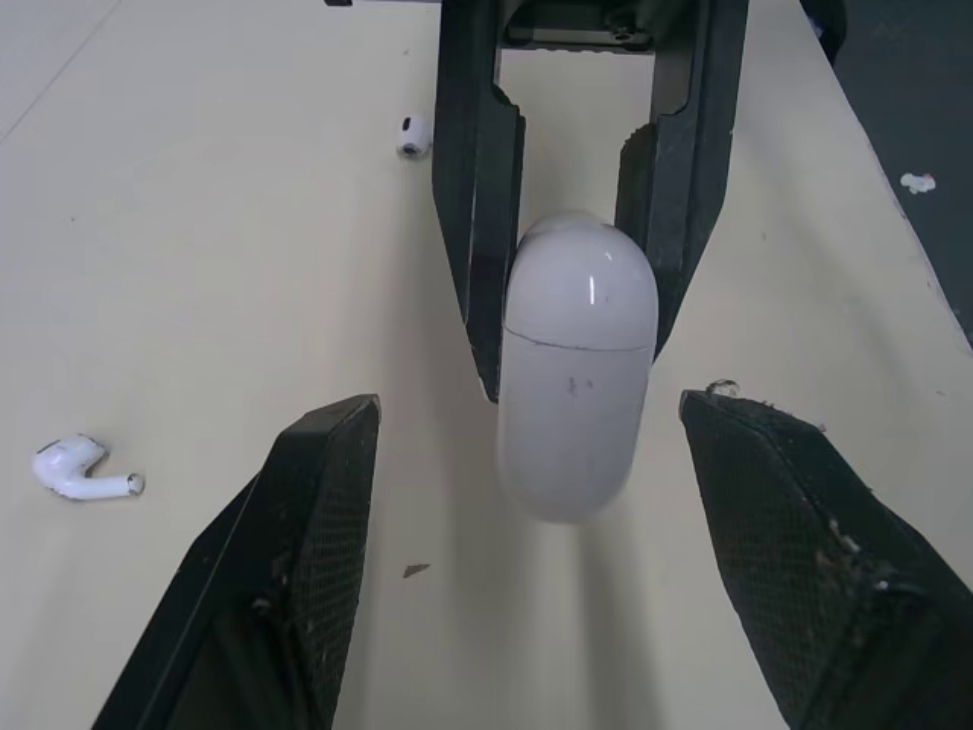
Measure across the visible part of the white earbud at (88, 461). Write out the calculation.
Physical size ≈ 1.8 cm
Edges: (88, 438), (88, 499)
Size in pixels = 499 - 438 = 61 px
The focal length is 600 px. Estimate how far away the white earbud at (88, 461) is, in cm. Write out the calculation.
Depth = focal length × physical size / size in pixels = 600 × 1.8 / 61 = 17.7 cm
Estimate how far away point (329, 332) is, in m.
0.21
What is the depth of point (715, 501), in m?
0.08
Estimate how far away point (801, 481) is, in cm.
6.8
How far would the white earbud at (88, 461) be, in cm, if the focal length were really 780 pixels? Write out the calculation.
Depth = focal length × physical size / size in pixels = 780 × 1.8 / 61 = 23.0 cm
